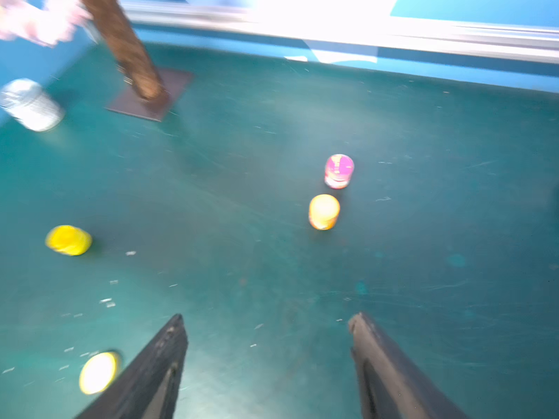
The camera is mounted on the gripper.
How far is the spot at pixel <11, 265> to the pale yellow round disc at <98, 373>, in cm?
around 22.9 cm
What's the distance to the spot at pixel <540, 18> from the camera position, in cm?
around 32.8 cm
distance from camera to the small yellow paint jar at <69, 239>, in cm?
around 30.8 cm
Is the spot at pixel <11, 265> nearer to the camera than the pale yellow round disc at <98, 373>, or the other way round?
the pale yellow round disc at <98, 373>
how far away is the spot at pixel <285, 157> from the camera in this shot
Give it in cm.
around 39.1 cm
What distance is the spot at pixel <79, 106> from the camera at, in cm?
around 48.9 cm
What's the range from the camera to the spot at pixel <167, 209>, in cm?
around 35.7 cm
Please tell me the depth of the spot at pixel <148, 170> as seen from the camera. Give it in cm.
around 39.3 cm
